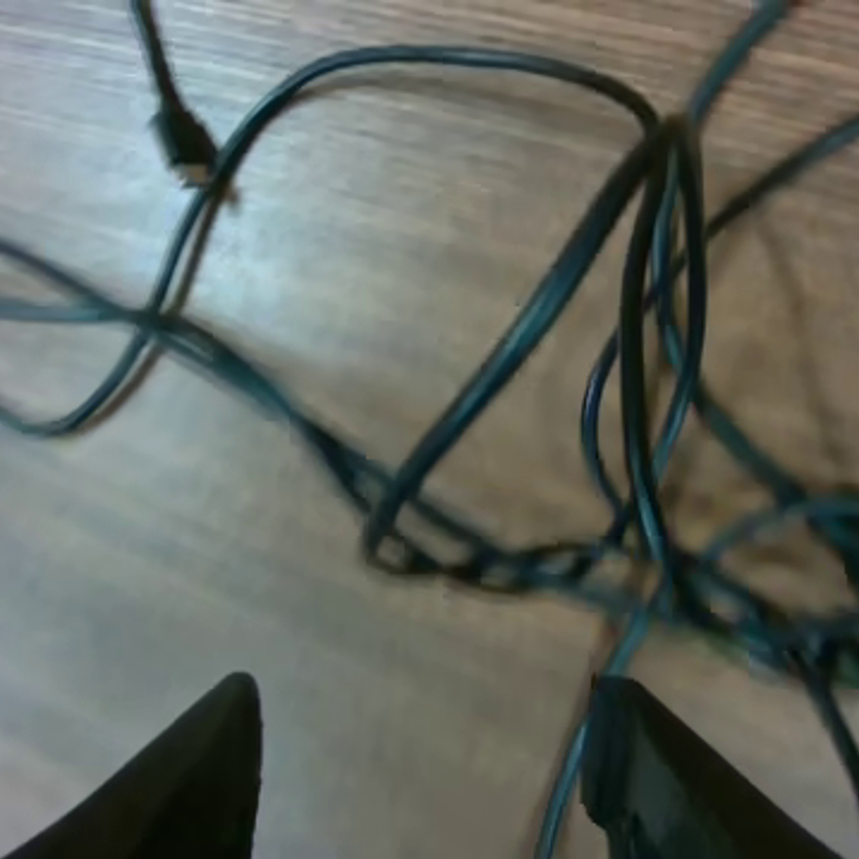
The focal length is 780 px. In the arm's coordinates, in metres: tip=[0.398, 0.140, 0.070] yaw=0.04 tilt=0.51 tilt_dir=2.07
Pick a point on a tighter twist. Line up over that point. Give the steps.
Tighter twist: pixel (501, 570)
Where the gripper would land: (524, 595)
Error right in the image: about -0.005 m
Error up in the image: about 0.005 m
Image right, in the arm's axes = (cos(yaw), sin(yaw)) = (cos(0.04), sin(0.04)) = (0.999, 0.040)
Image up, in the arm's axes = (-sin(yaw), cos(yaw)) = (-0.040, 0.999)
Move = error right * image right + error up * image up = -0.005 * (0.999, 0.040) + 0.005 * (-0.040, 0.999) = (-0.005, 0.005) m
Goal = tip + move = (0.398, 0.140) + (-0.005, 0.005) = (0.393, 0.145) m
Length of the move = sqrt((-0.005)^2 + 0.005^2) = 0.007 m
Lined up before the move (within 0.02 m)? 0.007 < 0.02, so yes
